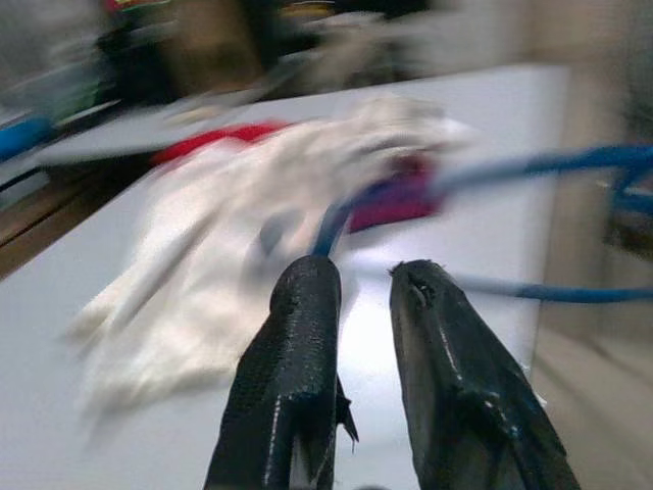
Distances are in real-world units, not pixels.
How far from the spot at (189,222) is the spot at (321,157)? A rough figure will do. The spot at (321,157) and the spot at (189,222) are 151mm apart.
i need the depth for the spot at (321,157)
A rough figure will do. From the lens, the spot at (321,157) is about 434mm away.
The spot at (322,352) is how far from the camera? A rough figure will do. The spot at (322,352) appears at a camera distance of 64mm.
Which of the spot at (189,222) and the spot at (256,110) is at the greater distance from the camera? Of the spot at (189,222) and the spot at (256,110), the one sitting further away is the spot at (256,110).
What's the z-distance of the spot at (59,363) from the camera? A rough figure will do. The spot at (59,363) is at a depth of 374mm.
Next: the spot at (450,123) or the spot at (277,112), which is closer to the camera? Comparing the spot at (450,123) with the spot at (277,112), the nearer to the camera is the spot at (450,123).
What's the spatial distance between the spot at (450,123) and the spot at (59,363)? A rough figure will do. From the spot at (450,123) to the spot at (59,363) it is 549mm.
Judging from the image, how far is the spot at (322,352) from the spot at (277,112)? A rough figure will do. The distance of the spot at (322,352) from the spot at (277,112) is about 844mm.
